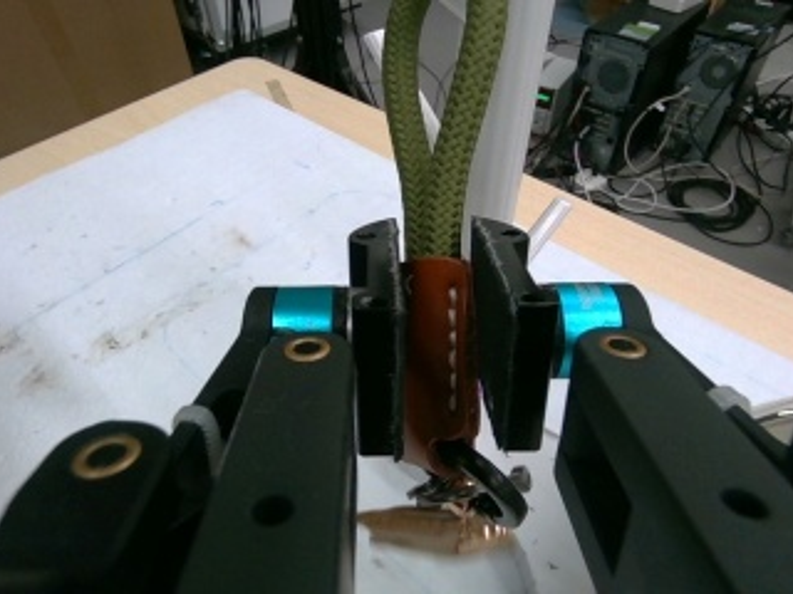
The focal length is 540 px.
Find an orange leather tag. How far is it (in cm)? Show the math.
Position in the image: (439, 402)
Endpoints: (441, 258), (441, 476)
Apparent size = 476 - 258 = 218 px
True size ≈ 4.1 cm
Depth = focal length * true size / apparent size = 540 * 4.1 / 218 = 10.2 cm
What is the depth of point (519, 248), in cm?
10.0
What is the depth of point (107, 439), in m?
0.060
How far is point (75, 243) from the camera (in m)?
0.348
